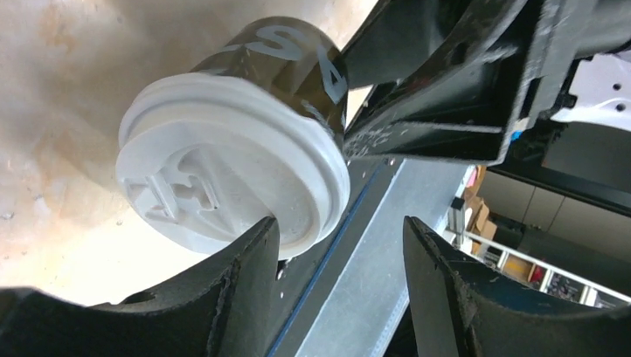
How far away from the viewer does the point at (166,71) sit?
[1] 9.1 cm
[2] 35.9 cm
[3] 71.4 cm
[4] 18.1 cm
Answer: [4] 18.1 cm
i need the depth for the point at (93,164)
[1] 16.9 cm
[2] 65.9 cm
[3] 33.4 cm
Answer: [1] 16.9 cm
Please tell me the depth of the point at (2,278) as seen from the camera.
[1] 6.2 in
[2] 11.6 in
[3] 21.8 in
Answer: [1] 6.2 in
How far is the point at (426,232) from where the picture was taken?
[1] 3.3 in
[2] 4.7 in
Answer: [2] 4.7 in
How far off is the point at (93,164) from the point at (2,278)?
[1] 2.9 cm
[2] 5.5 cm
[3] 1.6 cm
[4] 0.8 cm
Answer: [2] 5.5 cm
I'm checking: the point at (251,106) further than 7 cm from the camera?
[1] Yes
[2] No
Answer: [1] Yes
